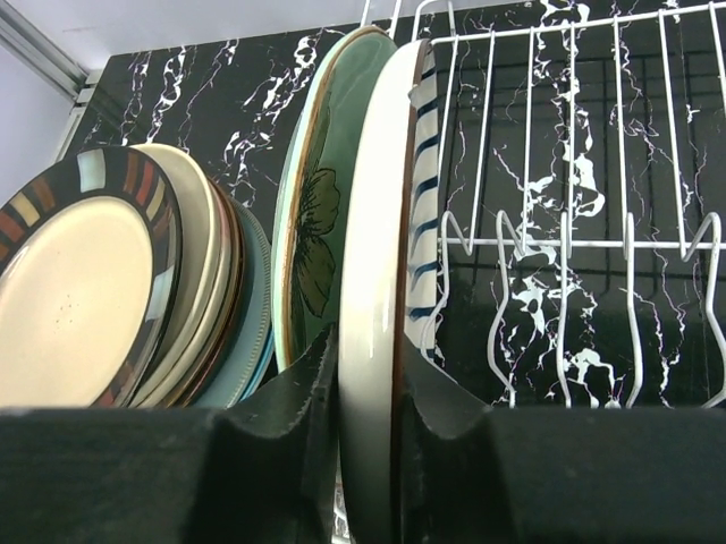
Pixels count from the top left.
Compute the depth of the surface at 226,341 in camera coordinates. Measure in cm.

It's 26.9cm away.

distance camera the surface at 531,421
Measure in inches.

Estimated at 1.4in.

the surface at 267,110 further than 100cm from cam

No.

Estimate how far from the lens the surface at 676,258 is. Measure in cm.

Roughly 27.7cm.

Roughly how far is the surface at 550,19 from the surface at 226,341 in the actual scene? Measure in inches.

Straight line: 14.5in.

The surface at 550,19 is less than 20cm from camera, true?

No.

